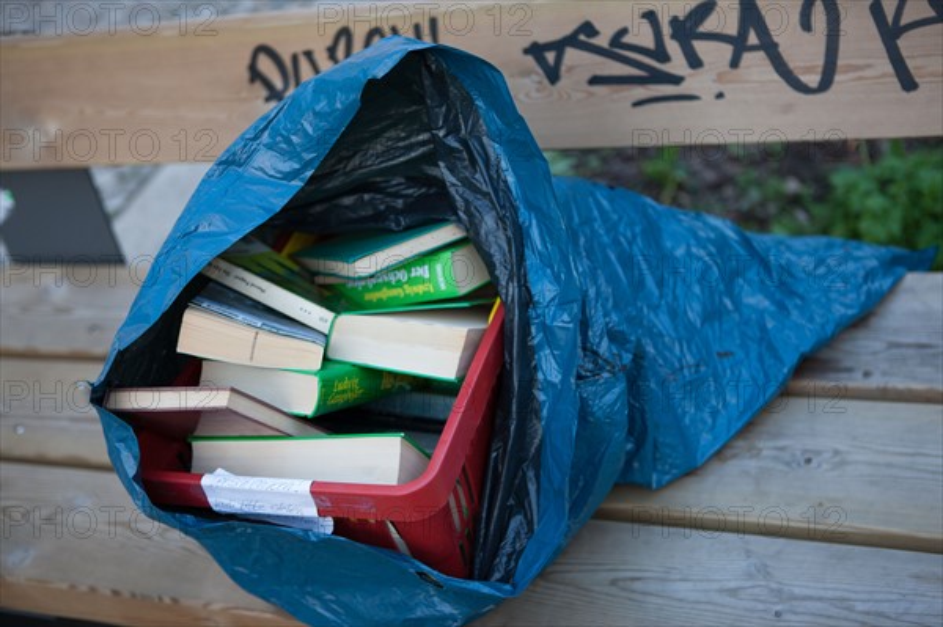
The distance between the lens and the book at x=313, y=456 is 4.0 ft.
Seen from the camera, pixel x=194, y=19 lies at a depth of 5.5 ft.
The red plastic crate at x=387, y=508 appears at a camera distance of 3.8 ft.
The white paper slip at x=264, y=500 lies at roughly 3.8 ft from the camera.
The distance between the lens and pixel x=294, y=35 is 5.3 ft.
